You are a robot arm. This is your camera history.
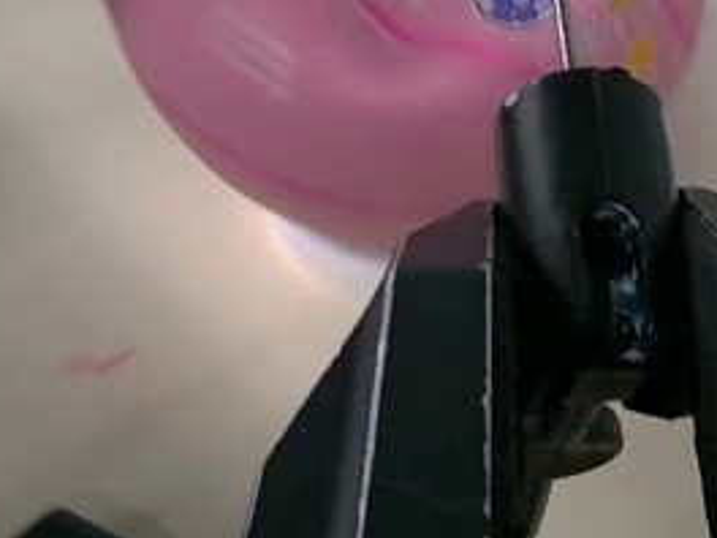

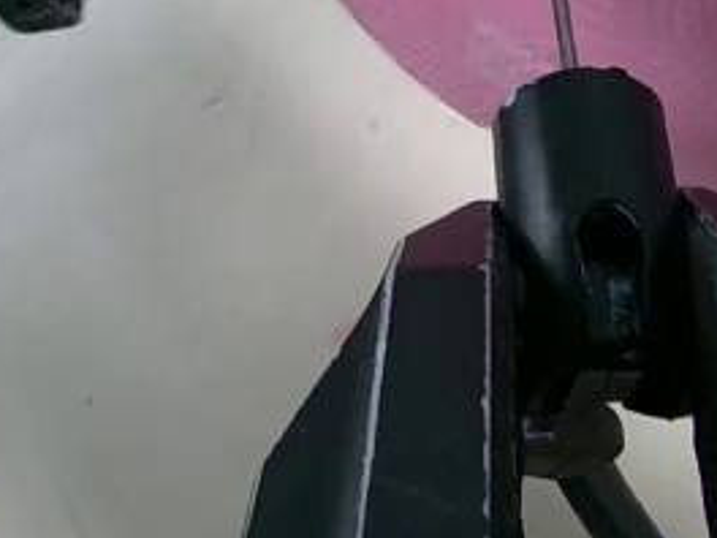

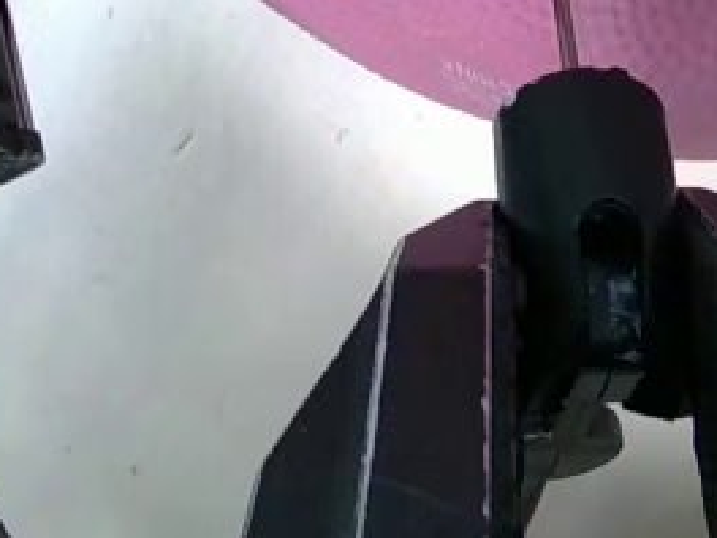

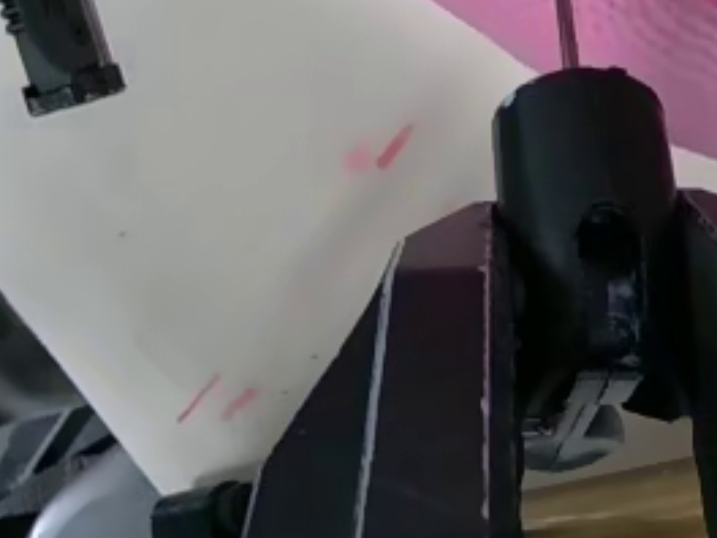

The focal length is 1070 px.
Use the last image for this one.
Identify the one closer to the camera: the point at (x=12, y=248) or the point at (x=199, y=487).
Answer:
the point at (x=199, y=487)
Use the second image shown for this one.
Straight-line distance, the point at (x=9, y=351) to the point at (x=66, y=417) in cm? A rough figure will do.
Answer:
3 cm
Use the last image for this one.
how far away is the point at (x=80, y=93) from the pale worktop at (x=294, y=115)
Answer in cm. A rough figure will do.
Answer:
14 cm
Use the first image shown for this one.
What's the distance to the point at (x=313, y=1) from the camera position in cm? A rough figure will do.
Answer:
28 cm
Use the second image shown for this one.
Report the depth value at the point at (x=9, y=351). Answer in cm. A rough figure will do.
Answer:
34 cm
